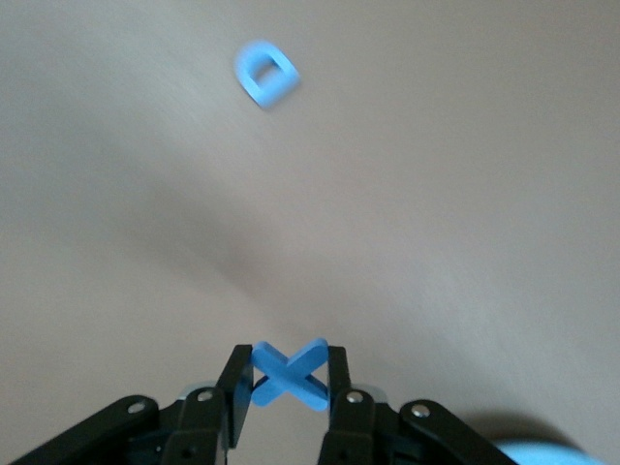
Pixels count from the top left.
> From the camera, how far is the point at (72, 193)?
23.4 cm
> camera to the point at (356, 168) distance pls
24.3 cm
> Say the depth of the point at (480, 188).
24.9 cm
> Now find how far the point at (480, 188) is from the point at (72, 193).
26.4 cm
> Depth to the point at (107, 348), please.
24.5 cm
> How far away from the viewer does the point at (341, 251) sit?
24.8 cm
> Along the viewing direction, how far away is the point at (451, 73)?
24.1 cm
